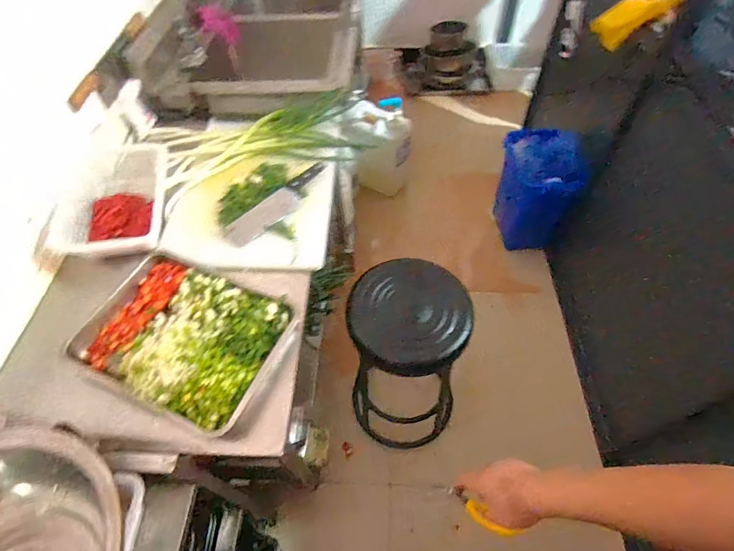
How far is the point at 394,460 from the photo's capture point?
140.0 cm

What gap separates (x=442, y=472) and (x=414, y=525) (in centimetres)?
24.4

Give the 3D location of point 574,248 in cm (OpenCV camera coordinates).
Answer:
(85.1, -11.3, 164.0)

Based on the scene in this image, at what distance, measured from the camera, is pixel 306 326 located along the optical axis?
42.50 inches

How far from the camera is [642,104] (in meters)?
1.314

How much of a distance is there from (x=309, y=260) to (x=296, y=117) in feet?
1.597

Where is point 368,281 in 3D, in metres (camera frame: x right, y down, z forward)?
(0.004, 0.015, 1.026)

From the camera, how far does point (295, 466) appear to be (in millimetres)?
1158

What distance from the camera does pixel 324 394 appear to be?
1425 millimetres

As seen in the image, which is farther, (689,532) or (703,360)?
(703,360)

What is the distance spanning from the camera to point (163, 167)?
3.115 feet

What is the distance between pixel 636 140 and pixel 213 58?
59.47 inches

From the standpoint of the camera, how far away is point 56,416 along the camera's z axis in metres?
0.750

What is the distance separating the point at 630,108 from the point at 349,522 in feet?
5.306

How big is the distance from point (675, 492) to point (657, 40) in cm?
141.8

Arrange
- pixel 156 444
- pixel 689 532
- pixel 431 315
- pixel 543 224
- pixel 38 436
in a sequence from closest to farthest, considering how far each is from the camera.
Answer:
pixel 689 532 → pixel 38 436 → pixel 156 444 → pixel 431 315 → pixel 543 224

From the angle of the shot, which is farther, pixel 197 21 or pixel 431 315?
pixel 197 21

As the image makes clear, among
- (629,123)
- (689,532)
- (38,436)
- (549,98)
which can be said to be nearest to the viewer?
(689,532)

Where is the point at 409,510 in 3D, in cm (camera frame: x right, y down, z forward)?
(12.7, 70.9, 120.8)

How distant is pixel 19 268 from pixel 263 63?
1.567m

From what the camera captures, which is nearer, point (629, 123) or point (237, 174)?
point (237, 174)

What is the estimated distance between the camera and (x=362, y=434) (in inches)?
55.93

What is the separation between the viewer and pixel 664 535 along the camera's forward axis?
0.381m
